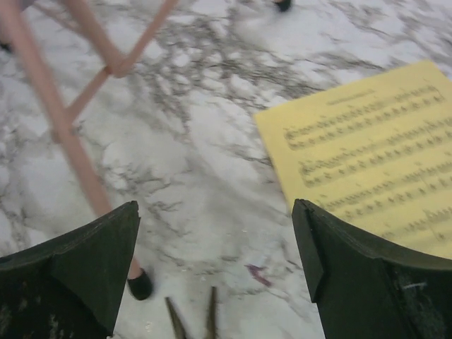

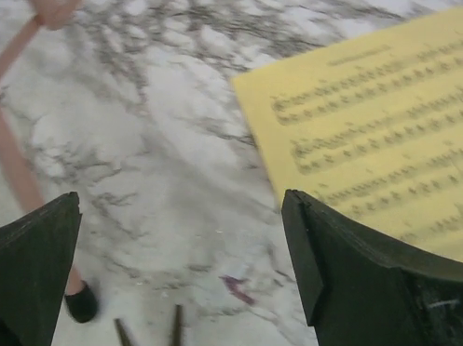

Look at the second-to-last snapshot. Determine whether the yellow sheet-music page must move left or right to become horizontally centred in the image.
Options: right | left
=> left
